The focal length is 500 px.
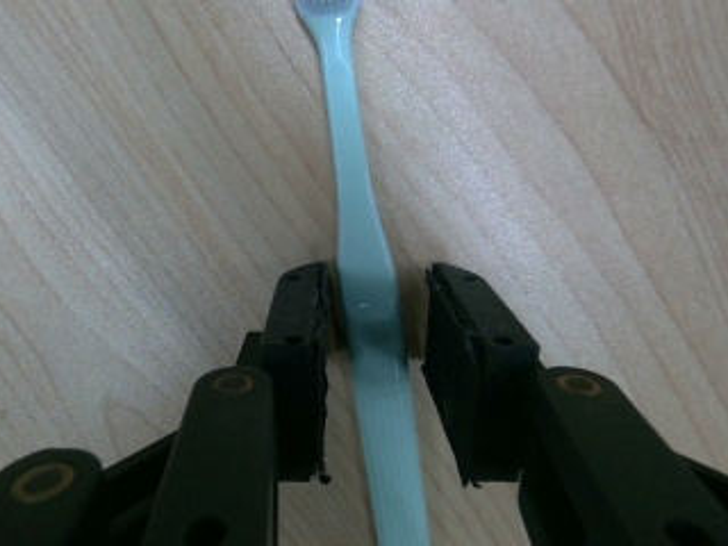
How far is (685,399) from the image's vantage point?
0.391 ft

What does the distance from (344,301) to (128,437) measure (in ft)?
0.218

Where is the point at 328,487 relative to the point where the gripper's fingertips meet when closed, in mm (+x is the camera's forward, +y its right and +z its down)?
(8, -11, 46)

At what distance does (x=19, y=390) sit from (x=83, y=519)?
0.078 m

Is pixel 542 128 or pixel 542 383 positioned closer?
pixel 542 383

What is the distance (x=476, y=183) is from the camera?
0.103 meters

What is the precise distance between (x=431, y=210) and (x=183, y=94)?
55 millimetres

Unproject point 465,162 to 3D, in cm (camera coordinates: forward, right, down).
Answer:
(10.2, 2.0, -2.3)

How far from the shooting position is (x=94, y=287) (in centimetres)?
10.4

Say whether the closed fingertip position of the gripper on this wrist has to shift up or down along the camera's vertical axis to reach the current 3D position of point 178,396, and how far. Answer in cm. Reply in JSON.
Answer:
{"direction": "down", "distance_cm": 2.2}

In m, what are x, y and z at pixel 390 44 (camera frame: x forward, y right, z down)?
(0.095, 0.005, -0.044)

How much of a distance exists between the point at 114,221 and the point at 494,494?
110 millimetres

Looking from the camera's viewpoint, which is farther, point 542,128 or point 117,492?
point 542,128

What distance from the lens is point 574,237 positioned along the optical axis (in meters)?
0.107

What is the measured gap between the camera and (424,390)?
0.100 metres

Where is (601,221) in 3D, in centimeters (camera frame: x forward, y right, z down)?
(10.7, 5.0, -1.1)

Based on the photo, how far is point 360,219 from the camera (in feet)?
0.337

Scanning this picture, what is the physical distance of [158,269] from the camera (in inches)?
4.09

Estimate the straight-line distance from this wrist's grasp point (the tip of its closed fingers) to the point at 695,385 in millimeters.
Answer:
77

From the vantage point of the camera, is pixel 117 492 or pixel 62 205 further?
pixel 62 205

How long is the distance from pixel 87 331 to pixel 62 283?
12 millimetres

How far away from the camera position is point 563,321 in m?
0.113

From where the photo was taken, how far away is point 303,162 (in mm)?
100

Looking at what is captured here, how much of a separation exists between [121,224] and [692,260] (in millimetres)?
122

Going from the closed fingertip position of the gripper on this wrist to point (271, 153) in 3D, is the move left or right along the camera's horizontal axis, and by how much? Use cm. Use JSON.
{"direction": "left", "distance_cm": 2.1}
